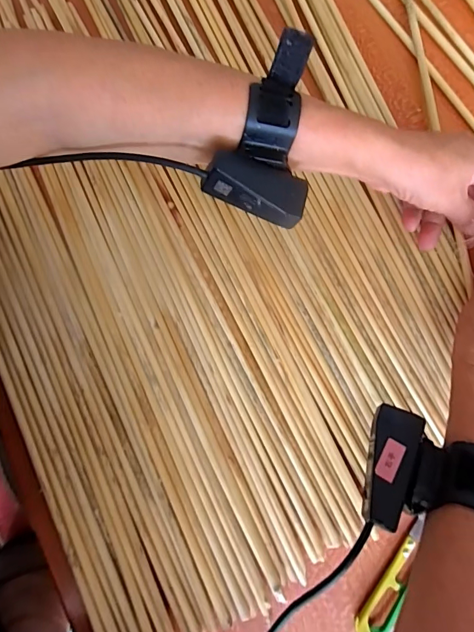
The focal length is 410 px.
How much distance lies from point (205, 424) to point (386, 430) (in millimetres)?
150

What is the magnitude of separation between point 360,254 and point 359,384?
11.2 centimetres

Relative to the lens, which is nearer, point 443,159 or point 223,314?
point 443,159

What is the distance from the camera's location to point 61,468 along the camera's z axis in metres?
0.383

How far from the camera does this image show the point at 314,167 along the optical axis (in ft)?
0.945

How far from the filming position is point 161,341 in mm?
375

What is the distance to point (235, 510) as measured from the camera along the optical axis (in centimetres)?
37.5

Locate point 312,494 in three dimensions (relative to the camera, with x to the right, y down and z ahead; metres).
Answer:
(0.064, 0.136, 0.371)

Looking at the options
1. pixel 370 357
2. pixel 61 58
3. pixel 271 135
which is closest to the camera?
pixel 61 58

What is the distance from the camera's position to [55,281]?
38.7cm

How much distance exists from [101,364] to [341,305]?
0.702 feet

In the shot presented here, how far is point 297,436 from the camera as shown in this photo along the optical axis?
1.214 ft

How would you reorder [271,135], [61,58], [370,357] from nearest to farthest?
[61,58], [271,135], [370,357]

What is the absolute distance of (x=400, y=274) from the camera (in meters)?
0.356

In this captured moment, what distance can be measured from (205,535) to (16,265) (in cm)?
28.3

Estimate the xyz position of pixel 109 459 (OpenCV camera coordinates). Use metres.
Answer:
(-0.102, 0.108, 0.382)

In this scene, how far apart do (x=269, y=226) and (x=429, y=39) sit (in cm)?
26.1

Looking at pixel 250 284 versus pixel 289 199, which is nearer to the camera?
pixel 289 199

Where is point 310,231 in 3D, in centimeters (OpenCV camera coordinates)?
(6.9, -8.2, 36.2)

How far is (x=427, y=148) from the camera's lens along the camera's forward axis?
26.7cm

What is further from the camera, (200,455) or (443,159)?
(200,455)

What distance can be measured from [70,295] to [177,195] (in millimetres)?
132

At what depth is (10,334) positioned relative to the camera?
38.4 centimetres
